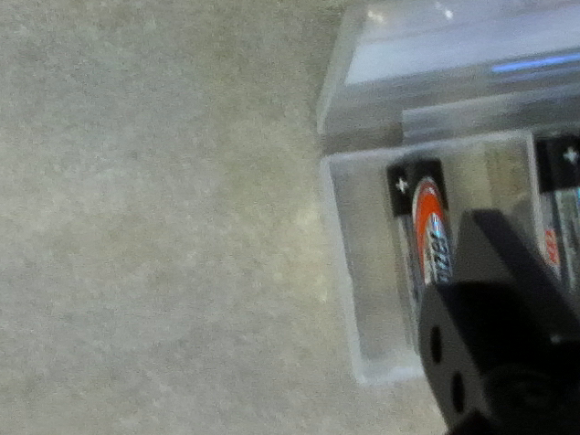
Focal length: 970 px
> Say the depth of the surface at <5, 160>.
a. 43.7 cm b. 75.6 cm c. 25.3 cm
c
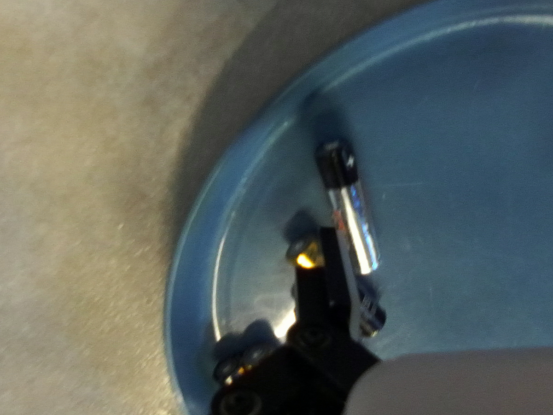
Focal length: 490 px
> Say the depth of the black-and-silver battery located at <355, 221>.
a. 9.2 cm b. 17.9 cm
b
